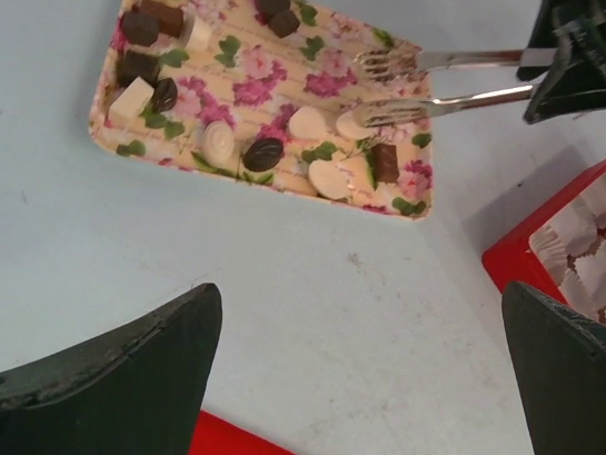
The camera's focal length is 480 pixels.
Operator: distance from camera to the tray at [227, 82]? Answer in a sentence.
Robot: Its depth is about 43.4 cm.
Operator: Tell me the distance between the camera and the chocolate at [265, 152]. Tell me briefly.
Robot: 40.9 cm or so.
Operator: which one is more distant the point at [159, 239] or the point at [391, 52]
Answer in a sentence.
Robot: The point at [391, 52] is more distant.
Operator: Report the point-to-point distance between the chocolate at [265, 152] and the tray at [227, 82]. Tell me briefly.
Robot: Best guess: 7.8 cm.
Operator: Work out how far the point at [503, 445] is from the camera's viewpoint. Tell me briefly.
Robot: 40.6 cm from the camera.
